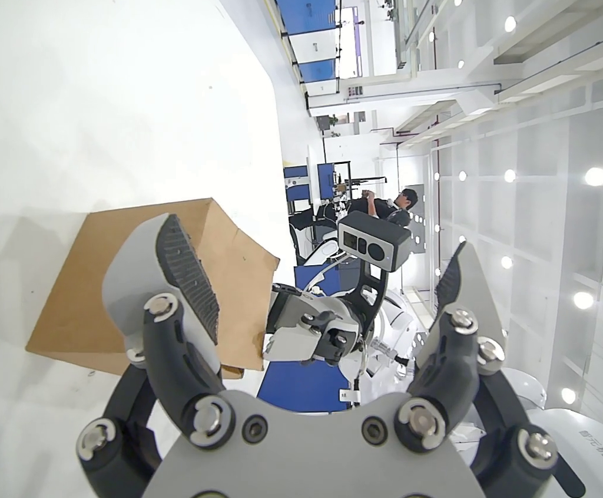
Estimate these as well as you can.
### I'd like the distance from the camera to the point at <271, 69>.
Somewhere near 367.1 cm.

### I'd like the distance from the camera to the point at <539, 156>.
Somewhere near 397.2 cm.

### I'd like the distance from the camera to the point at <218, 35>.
Somewhere near 38.1 cm.

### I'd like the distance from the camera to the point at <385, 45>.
Somewhere near 547.1 cm.

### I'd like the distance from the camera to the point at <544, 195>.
Somewhere near 395.4 cm.

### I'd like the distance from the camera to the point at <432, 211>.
Somewhere near 671.6 cm.

